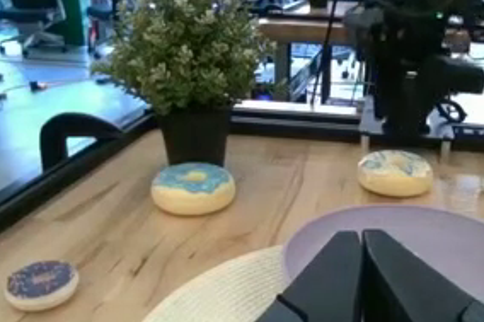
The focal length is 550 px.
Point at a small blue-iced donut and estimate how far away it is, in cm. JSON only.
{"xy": [195, 184], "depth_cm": 53.8}
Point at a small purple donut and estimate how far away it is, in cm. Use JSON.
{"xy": [43, 276], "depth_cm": 39.8}
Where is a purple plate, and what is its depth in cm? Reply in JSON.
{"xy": [483, 259], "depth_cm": 45.6}
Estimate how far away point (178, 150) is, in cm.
64.7
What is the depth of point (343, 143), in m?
0.763
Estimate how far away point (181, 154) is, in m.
0.648
